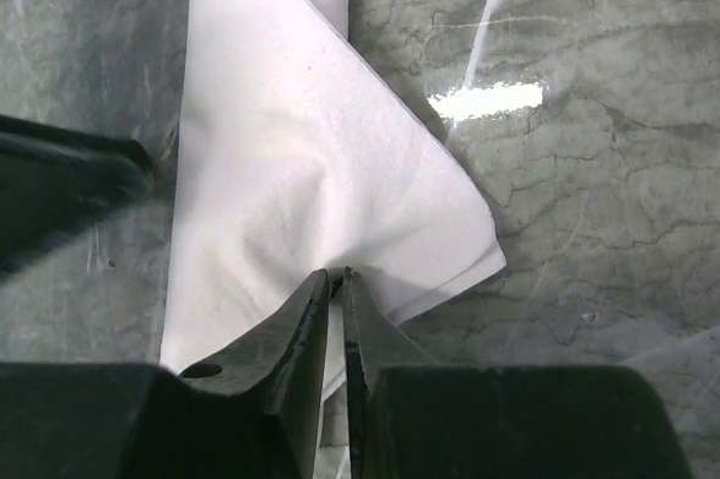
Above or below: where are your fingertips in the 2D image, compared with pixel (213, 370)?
above
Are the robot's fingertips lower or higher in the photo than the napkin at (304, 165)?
lower
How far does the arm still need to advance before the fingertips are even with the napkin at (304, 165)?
0.024 meters
